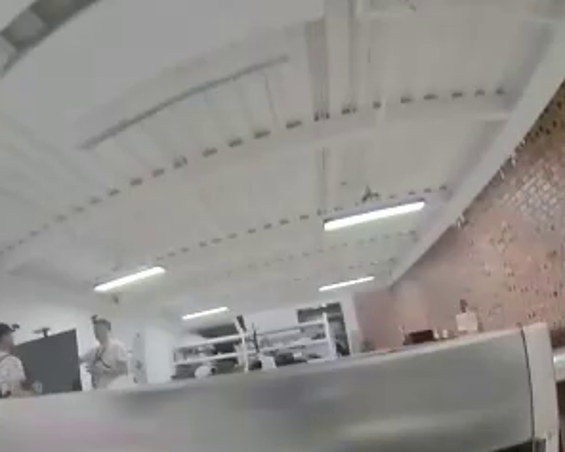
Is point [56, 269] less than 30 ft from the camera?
Yes
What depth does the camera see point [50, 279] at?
About 11.1 ft
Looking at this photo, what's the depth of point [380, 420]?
About 0.5 ft
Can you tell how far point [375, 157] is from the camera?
About 11.1 ft
